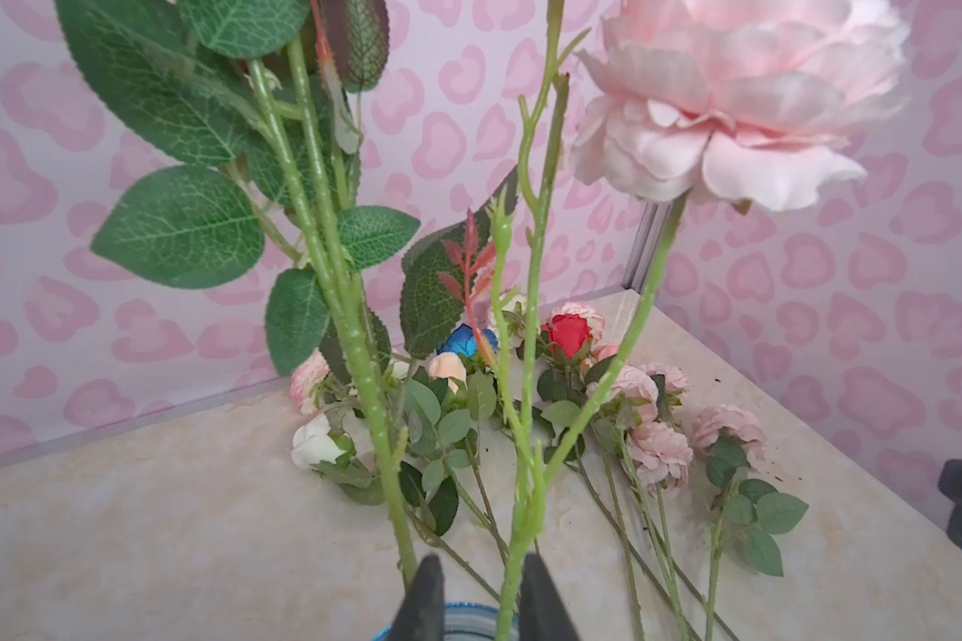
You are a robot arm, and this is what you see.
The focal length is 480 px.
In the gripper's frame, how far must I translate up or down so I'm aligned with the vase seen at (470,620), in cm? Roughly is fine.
Down 10cm.
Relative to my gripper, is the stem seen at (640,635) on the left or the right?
Right.
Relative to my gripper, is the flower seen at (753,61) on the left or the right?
Right.
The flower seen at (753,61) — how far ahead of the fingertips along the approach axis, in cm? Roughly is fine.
5cm.
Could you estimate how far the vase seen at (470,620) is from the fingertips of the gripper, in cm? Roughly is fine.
11cm.
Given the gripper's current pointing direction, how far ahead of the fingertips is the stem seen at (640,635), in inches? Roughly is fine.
7in.
